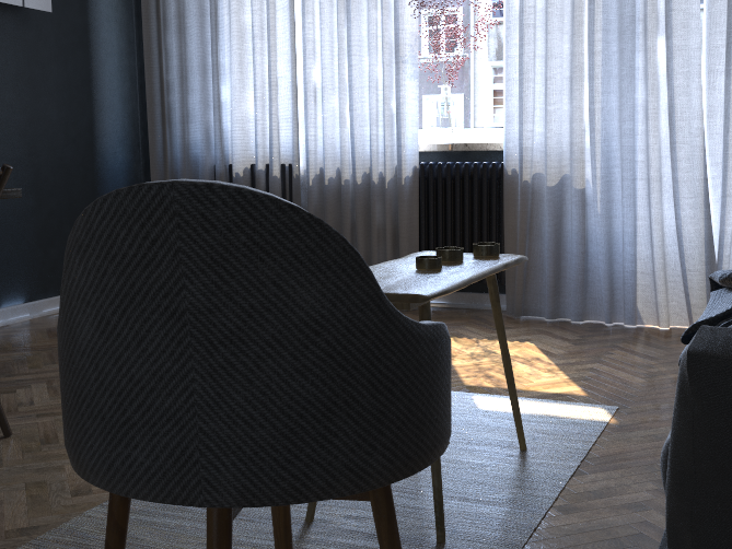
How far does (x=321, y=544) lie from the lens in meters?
2.07

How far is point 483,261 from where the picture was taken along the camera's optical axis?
2.47 metres

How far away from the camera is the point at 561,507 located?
2258 millimetres

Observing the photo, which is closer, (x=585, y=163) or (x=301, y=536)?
(x=301, y=536)

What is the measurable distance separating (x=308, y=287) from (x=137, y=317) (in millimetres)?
235

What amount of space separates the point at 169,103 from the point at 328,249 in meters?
4.33

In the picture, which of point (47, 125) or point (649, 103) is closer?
point (649, 103)

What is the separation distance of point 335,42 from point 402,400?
375cm

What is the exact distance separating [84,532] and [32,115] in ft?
10.6

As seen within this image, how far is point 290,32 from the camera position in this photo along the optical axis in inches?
196

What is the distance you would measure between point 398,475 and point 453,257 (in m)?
1.10

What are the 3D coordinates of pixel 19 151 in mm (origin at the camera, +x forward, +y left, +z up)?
(4800, 1714, 608)

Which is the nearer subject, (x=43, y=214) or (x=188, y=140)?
(x=43, y=214)

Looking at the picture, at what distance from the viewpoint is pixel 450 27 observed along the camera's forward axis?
5041mm

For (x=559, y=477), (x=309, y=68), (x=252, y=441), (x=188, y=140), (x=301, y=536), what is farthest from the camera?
(x=188, y=140)

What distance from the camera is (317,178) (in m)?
5.04

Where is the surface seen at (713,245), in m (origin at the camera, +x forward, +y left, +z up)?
(4.26, -1.53, 0.13)

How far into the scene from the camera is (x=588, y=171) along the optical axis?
446 cm

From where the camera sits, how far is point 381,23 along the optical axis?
188 inches

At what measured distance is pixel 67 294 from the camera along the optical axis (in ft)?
4.58

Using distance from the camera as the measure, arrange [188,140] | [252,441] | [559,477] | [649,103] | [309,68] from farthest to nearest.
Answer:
[188,140] → [309,68] → [649,103] → [559,477] → [252,441]

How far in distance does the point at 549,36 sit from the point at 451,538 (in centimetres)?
293

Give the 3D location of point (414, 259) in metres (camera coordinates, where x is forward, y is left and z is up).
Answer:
(2.53, -0.13, 0.04)
